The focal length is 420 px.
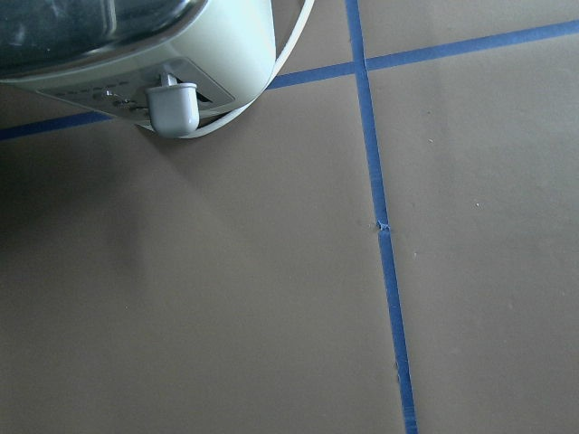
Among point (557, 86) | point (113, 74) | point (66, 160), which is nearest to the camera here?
point (113, 74)

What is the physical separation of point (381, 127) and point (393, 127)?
1.0 centimetres

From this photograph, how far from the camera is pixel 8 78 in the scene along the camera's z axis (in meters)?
0.20

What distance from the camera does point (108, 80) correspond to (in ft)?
0.71

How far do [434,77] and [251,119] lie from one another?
0.504ft

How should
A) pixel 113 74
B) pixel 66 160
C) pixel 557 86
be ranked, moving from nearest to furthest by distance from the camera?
pixel 113 74, pixel 557 86, pixel 66 160

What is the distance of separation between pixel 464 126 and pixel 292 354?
0.782ft

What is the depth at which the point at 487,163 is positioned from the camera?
0.34 metres

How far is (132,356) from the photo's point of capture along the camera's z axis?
1.258ft

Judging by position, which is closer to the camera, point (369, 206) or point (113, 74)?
point (113, 74)

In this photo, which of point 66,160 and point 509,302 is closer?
point 509,302

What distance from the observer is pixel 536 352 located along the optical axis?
340 mm

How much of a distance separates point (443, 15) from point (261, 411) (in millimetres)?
366

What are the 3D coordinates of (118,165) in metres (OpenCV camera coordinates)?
(-0.152, -0.048, 0.375)

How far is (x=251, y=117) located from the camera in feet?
1.17

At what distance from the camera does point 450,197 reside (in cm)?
34.2

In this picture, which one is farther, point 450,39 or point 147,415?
point 147,415

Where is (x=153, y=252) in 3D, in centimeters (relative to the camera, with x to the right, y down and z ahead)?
(-12.2, 3.0, 37.5)

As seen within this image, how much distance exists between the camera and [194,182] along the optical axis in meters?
0.37

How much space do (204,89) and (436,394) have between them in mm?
302

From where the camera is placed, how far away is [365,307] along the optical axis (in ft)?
1.17

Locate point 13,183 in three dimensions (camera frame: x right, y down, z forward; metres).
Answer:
(-0.256, -0.034, 0.387)

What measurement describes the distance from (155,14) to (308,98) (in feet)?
0.60
